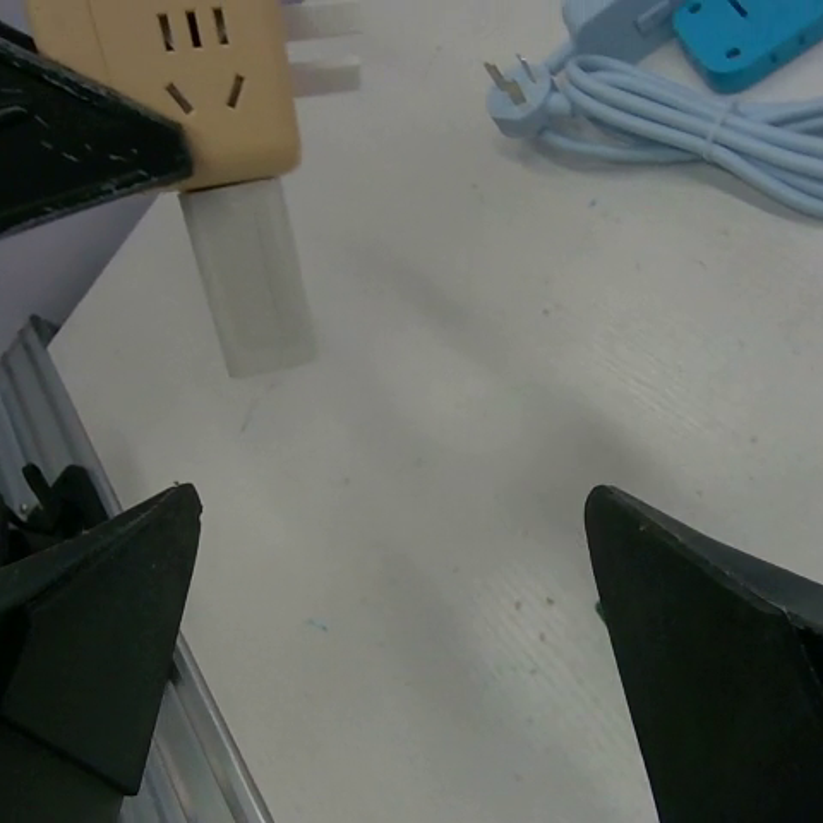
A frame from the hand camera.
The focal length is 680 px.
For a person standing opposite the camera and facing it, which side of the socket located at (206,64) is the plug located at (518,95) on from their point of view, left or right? left
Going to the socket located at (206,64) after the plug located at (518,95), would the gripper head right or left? left
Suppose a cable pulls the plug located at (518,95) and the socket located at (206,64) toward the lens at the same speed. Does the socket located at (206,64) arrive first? yes
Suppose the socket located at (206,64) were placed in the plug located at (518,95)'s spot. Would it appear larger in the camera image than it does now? no
